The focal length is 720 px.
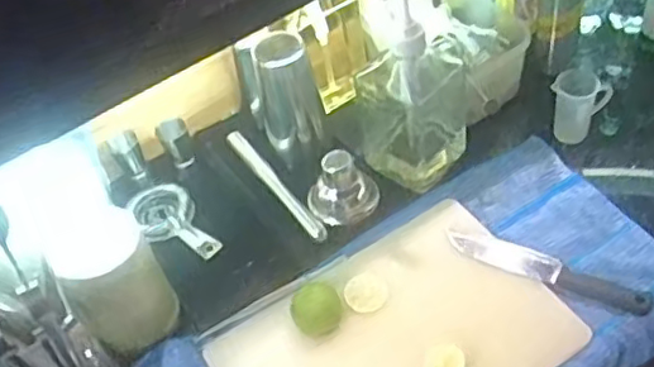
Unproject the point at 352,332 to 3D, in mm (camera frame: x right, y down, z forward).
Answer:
(28, 162, 771)

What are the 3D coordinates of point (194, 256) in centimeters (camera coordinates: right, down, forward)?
(-15.7, 8.9, 88.0)

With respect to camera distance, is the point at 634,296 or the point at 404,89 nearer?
the point at 634,296

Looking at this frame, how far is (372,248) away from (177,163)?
0.29 m

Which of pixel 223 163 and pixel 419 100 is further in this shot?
pixel 223 163

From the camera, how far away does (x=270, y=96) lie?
906mm

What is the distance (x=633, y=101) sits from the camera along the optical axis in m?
1.16

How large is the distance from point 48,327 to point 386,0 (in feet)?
2.02

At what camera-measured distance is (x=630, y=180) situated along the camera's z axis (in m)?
1.22

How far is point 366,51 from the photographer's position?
1030 mm

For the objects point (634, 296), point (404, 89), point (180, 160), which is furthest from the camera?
point (180, 160)

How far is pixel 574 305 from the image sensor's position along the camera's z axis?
2.493ft

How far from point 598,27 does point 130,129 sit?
2.319ft

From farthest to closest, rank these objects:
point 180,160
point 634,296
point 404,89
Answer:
point 180,160 > point 404,89 > point 634,296

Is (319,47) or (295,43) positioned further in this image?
(319,47)

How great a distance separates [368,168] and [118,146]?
315 mm

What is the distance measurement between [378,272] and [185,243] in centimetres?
24.2

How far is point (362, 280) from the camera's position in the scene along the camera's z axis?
2.695 feet

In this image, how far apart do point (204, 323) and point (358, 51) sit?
44.7 centimetres

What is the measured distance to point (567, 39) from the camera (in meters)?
1.01

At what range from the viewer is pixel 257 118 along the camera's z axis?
0.99 meters

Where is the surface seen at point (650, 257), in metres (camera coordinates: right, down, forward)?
(0.369, 0.084, 0.783)

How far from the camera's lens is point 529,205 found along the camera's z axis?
0.87m
